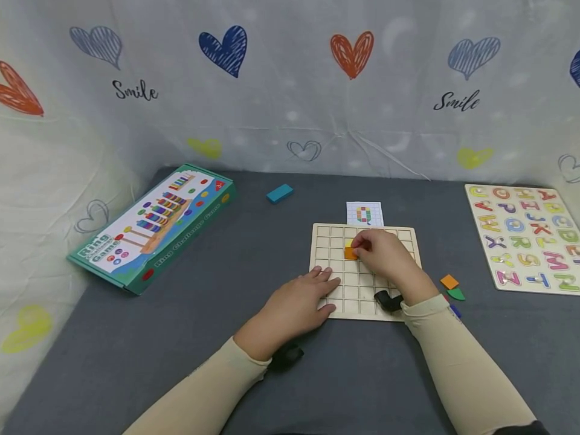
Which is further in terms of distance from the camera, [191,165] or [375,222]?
[191,165]

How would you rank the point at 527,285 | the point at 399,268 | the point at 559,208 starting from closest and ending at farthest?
the point at 399,268 < the point at 527,285 < the point at 559,208

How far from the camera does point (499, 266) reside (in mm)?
525

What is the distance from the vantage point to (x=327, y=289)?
1.612 feet

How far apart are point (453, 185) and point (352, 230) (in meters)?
0.305

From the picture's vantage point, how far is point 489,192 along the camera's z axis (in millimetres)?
636

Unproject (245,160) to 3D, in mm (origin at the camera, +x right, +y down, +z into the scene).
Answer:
(-107, -157, 726)

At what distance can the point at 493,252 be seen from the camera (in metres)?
0.544

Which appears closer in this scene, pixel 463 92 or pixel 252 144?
pixel 463 92

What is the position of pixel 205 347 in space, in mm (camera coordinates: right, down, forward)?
(-142, 246, 506)

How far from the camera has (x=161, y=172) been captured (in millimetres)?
789

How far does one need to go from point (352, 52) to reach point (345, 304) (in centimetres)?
48.2

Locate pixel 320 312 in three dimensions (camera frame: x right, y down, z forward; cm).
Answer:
(5.1, 17.3, 46.8)

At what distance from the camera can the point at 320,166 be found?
2.353ft

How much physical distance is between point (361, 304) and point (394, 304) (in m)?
0.060

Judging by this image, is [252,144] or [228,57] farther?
[252,144]

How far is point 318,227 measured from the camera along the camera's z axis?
0.624 metres

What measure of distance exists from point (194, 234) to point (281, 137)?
303 mm

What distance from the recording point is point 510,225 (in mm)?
576

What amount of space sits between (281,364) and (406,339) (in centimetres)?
21.5

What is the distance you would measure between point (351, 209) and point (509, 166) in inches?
15.46

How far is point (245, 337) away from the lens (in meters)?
0.408

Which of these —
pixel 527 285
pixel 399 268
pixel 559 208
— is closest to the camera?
pixel 399 268
